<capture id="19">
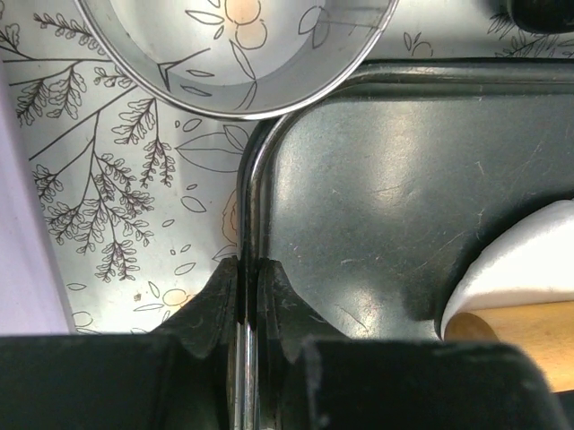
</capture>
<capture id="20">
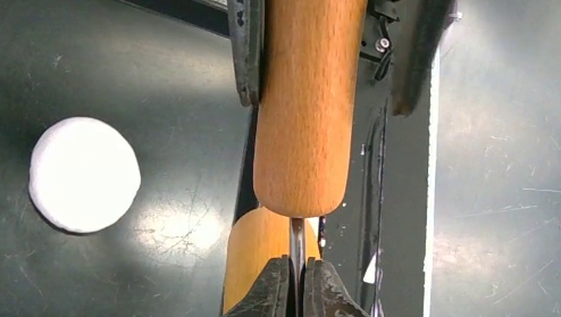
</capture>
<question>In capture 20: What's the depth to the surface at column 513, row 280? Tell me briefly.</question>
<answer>The surface at column 513, row 280 sits about 53.0 centimeters away.</answer>
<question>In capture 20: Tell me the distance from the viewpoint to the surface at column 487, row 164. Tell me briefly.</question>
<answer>Depth: 54.7 centimeters.</answer>
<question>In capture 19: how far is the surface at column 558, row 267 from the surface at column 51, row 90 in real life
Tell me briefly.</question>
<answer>~21.5 centimeters</answer>
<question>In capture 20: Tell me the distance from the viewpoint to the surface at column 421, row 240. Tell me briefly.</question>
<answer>Close to 48.8 centimeters.</answer>
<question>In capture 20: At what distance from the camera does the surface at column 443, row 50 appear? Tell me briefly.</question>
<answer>Roughly 55.4 centimeters.</answer>
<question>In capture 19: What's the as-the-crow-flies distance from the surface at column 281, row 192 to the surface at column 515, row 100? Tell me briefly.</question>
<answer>~9.4 centimeters</answer>
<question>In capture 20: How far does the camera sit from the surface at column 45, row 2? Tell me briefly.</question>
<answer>It's roughly 39.5 centimeters from the lens.</answer>
